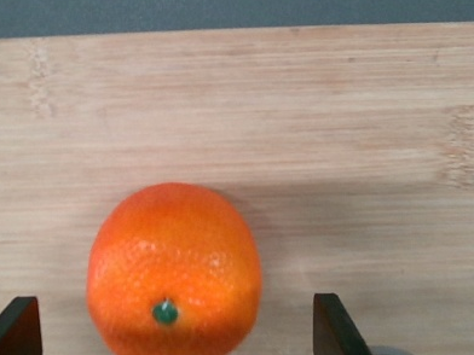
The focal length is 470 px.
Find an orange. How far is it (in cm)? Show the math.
Location: (173, 279)
Endpoints: (87, 277), (260, 277)
Span in the image = 260 - 87 = 173 px
Real span: about 6.4 cm
Depth = focal length * real span / span in the image = 470 * 6.4 / 173 = 17.4 cm
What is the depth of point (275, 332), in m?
0.22
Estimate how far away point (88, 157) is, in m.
0.21
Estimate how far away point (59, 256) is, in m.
0.22
